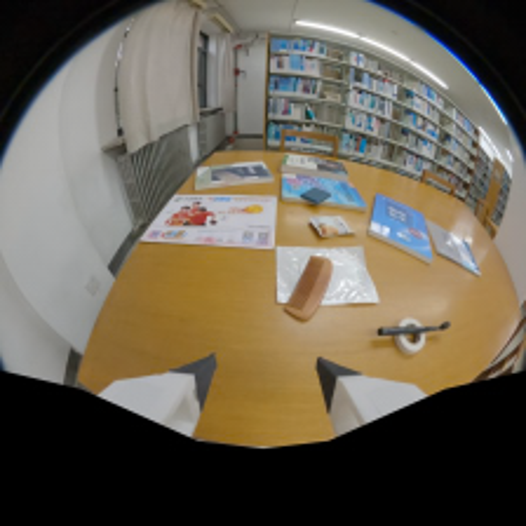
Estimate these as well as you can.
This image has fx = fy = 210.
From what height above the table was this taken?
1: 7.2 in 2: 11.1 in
2: 11.1 in

